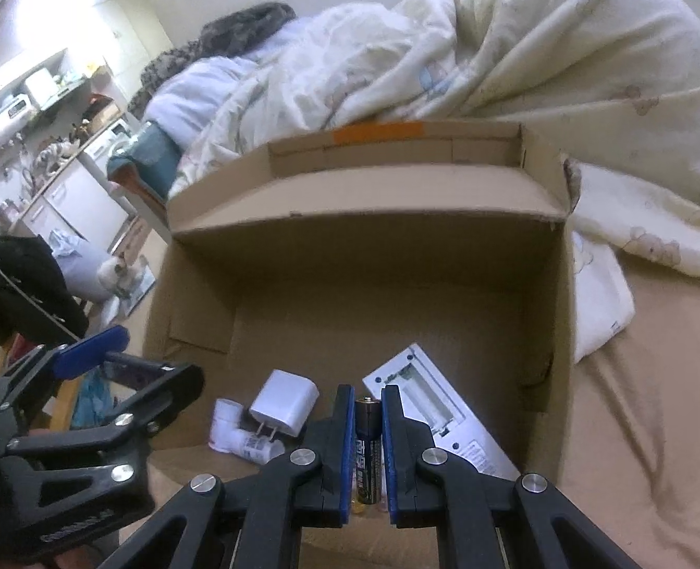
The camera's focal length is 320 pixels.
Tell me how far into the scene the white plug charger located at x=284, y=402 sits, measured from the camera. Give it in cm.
23.0 centimetres
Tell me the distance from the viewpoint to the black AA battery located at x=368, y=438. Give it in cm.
10.3 centimetres
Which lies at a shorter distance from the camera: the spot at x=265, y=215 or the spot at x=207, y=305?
The spot at x=265, y=215
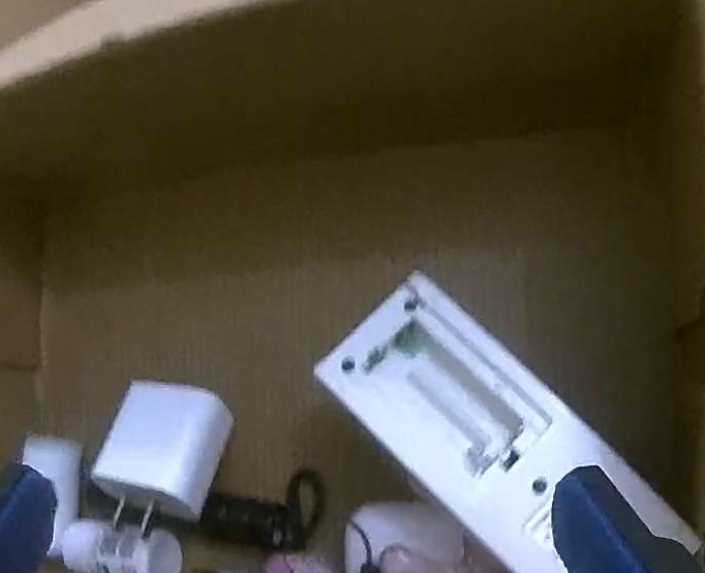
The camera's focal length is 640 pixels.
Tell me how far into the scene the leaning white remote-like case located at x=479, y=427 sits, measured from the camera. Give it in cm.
17.7 centimetres
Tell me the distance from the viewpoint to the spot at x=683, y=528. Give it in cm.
15.4 centimetres
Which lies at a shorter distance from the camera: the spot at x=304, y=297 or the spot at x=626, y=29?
The spot at x=626, y=29
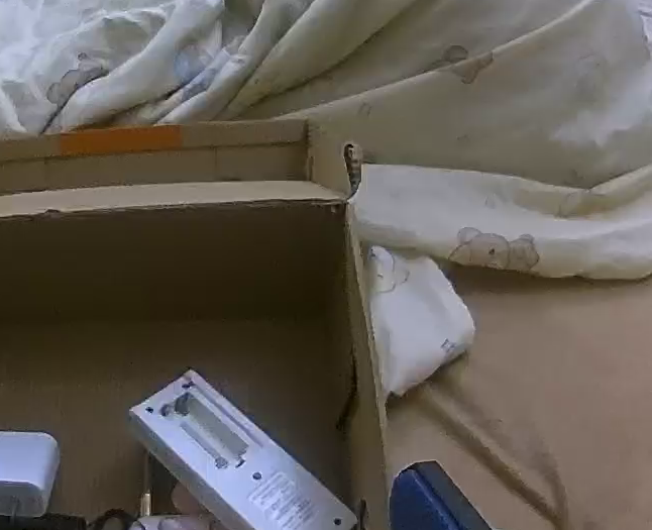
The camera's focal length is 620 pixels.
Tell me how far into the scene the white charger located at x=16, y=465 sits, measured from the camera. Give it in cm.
28.5 centimetres
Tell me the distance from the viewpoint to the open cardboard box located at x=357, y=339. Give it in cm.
29.8 centimetres
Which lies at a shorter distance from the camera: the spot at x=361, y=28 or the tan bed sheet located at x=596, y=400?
The tan bed sheet located at x=596, y=400
